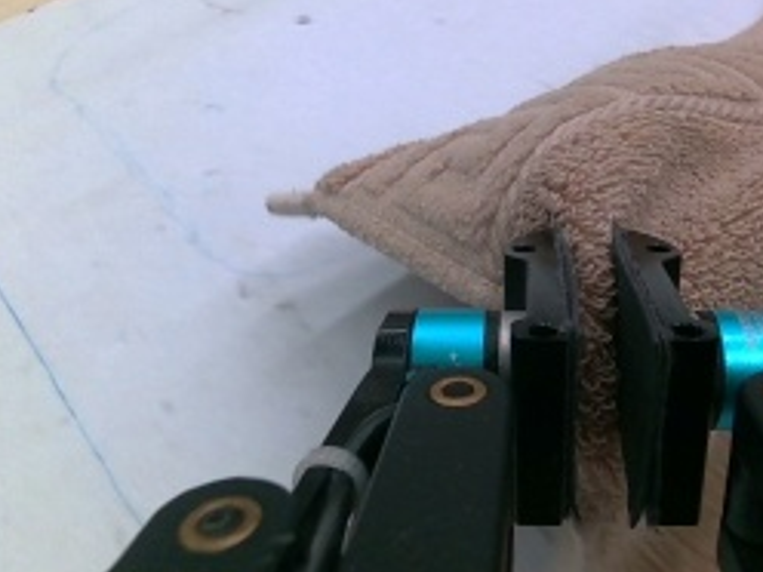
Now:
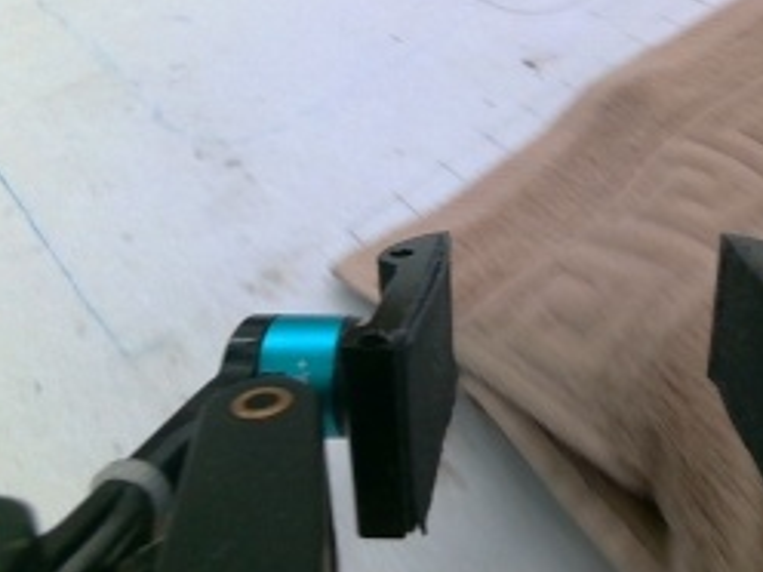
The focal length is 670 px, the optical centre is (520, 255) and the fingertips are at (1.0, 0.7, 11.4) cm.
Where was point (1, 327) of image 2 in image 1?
[24, 532]
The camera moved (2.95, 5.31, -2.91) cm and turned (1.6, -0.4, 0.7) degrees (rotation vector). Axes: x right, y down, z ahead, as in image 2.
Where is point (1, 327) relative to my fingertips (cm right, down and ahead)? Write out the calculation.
In image 1: (24, 532)
Lens distortion: small
Corrected for the turn = (24, 532) rotated by (-1.6, 0.4, -0.7) degrees = (29, 559)
Parallax in y = 559 − 327 = 232 px
Pixels from centre = 559 − 255 = 304 px
Depth = (focal length × move down − pixels from centre × move ahead) ÷ parallax = (670 × 5.31 − 304 × (-2.91)) ÷ 232 = (3557.7 − (-884.64)) ÷ 232 = 4442.34 ÷ 232 = 19.1 cm
Right of the camera ≈ -15.0 cm
Down from the camera ≈ 2.1 cm
From the fingertips = (right, down, depth) − fingertips = (-15.0, 2.1, 19.1) − (1.0, 0.7, 11.4) = (-16.0, 1.4, 7.7) cm
Would the fingertips close on that exact spot? no
